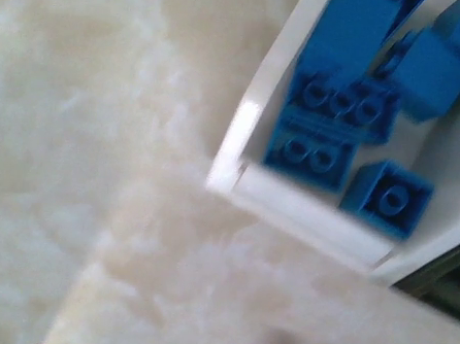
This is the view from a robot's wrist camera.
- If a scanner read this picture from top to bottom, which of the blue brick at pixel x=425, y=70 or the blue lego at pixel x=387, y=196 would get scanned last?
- the blue lego
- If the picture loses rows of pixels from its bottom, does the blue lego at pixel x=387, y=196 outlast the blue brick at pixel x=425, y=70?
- no
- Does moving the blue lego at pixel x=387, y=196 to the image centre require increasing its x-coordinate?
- no
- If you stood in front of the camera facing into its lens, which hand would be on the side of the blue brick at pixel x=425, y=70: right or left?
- left
